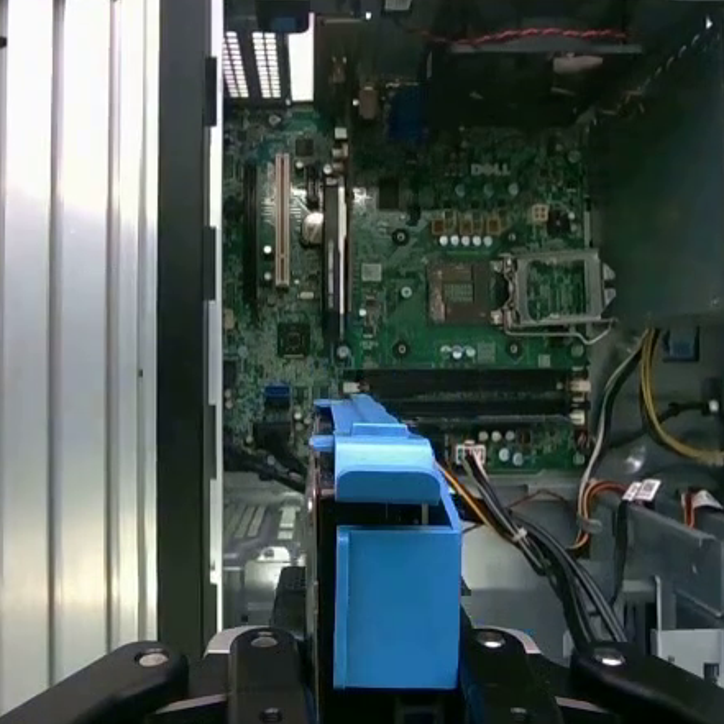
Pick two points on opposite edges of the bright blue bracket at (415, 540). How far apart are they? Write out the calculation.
True size: about 2.0 cm
Edges: (337, 548), (460, 536)
Size in pixels = sqrt((460 - 337)^2 + (548 - 536)^2) = 124 px
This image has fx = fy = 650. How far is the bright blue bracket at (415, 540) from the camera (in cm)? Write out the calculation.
Depth = focal length * true size / size in pixels = 650 * 2.0 / 124 = 10.5 cm
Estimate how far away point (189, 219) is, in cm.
27.5
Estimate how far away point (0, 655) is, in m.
0.439
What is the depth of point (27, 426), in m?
0.445
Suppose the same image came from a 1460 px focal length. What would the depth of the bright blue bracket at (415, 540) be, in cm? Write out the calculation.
Depth = focal length * true size / size in pixels = 1460 * 2.0 / 124 = 23.5 cm
